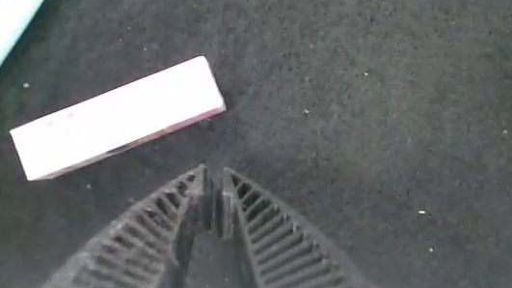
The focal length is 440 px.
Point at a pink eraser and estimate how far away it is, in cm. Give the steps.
Location: (117, 118)
Edge pixels: (20, 158), (215, 82)
Size in pixels = sqrt((215 - 20)**2 + (158 - 82)**2) = 209 px
Actual size ~ 7.5 cm
Depth = focal length * actual size / size in pixels = 440 * 7.5 / 209 = 15.8 cm
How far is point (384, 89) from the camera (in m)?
0.169
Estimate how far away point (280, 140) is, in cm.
17.0
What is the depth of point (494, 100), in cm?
16.7
